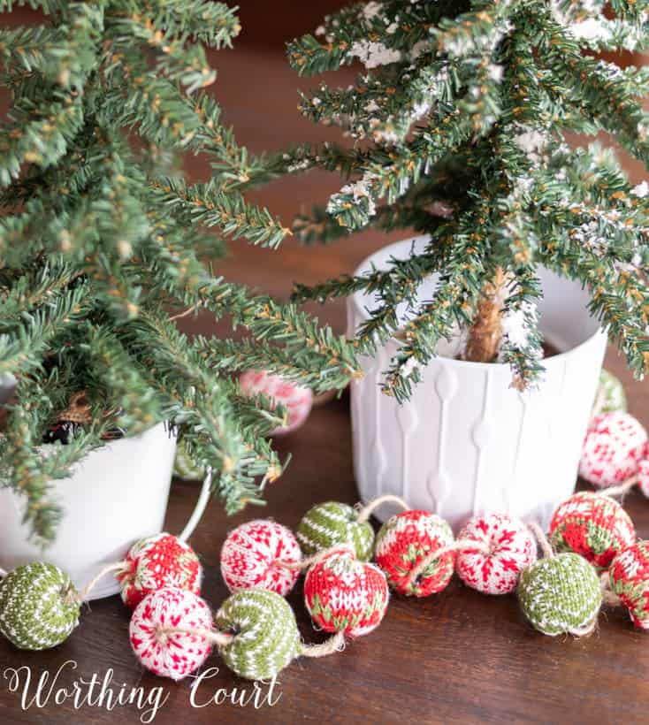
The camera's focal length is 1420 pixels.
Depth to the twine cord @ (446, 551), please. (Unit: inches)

28

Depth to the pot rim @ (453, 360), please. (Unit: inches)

28

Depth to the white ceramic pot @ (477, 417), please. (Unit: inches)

29

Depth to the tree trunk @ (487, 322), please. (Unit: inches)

29

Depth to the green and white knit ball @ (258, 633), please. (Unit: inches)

26

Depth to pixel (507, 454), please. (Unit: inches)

29

